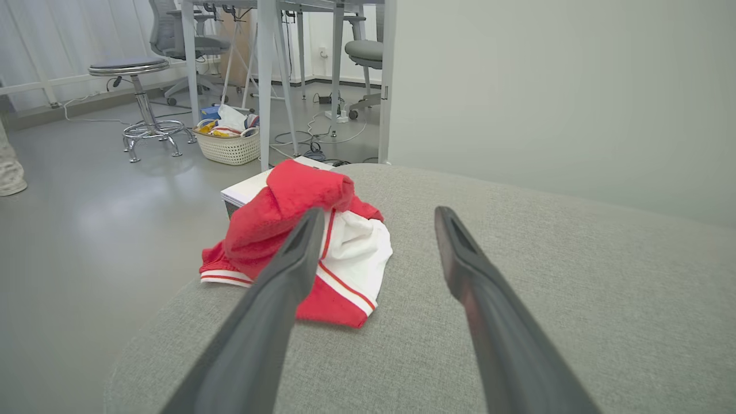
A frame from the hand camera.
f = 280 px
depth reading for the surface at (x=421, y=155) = 78.0 cm
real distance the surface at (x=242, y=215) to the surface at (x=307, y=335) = 11.9 cm
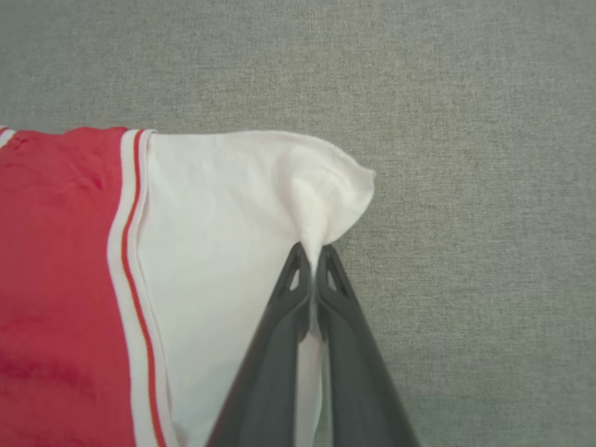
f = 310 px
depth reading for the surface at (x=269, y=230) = 13.6 cm
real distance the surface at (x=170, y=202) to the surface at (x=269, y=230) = 5.4 cm
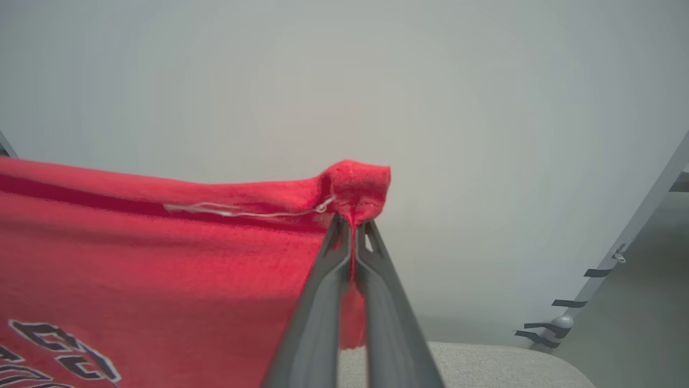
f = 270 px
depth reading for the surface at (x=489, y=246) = 48.9 cm
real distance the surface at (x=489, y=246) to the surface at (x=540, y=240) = 9.1 cm
